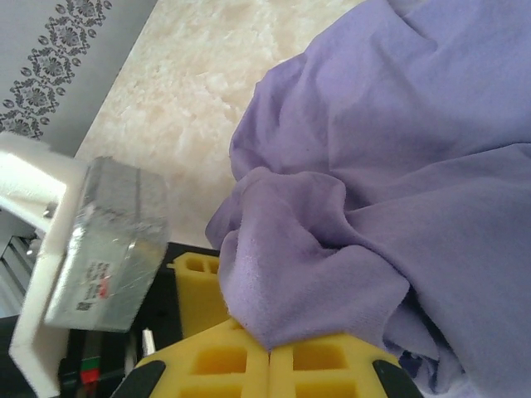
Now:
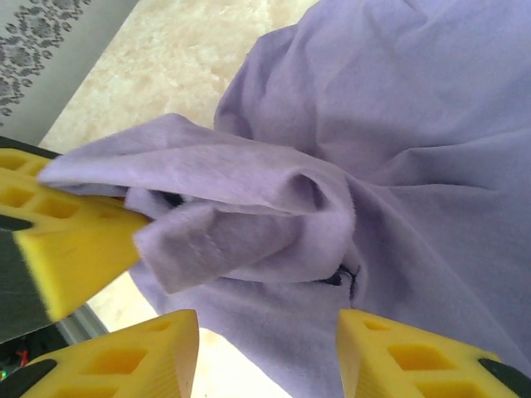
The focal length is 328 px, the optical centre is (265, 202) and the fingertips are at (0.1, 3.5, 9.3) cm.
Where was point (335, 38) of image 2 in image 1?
[345, 69]
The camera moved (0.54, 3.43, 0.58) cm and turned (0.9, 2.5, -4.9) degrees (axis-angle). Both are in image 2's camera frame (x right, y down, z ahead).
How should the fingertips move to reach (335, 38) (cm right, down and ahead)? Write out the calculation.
Match in image 1: (345, 69)
Lens distortion: small
Corrected for the turn = (345, 69) rotated by (-0.9, -2.5, 4.9) degrees = (340, 83)
Shift in y = 83 - 38 = 45 px
Pixels from centre = 83 - 202 = -119 px
Depth = (focal length * move down - pixels from centre * move ahead) / shift = (328 * 3.43 - (-119) * 0.58) / 45 = (1125.04 - (-69.02)) / 45 = 1194.06 / 45 = 26.5 cm
Right of the camera ~ 5.8 cm
Down from the camera ~ -13.4 cm
Offset = (right, down, depth) - fingertips = (5.8, -13.4, 26.5) - (0.1, 3.5, 9.3) = (5.7, -16.9, 17.2) cm
Between the fingers? no
